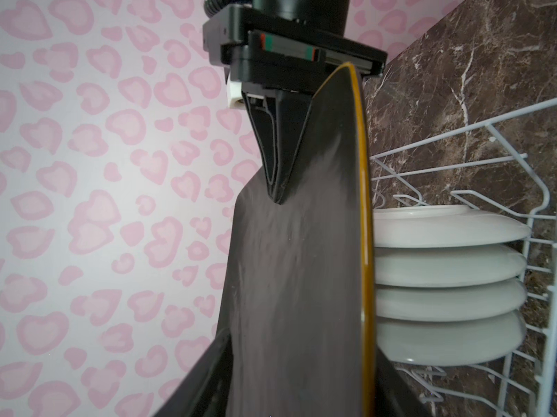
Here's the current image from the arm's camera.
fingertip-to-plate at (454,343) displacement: right 0.117 metres; down 0.067 metres; forward 0.045 metres
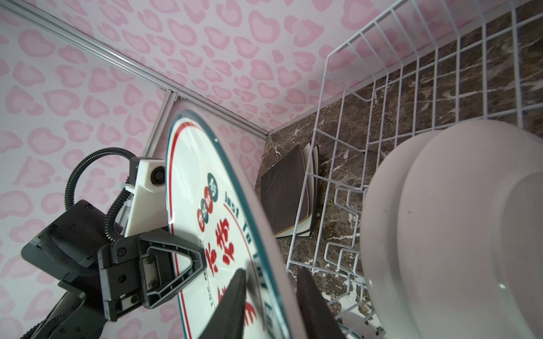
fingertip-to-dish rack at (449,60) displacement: right 0.294 metres; up 0.098 metres; forward 0.282 metres
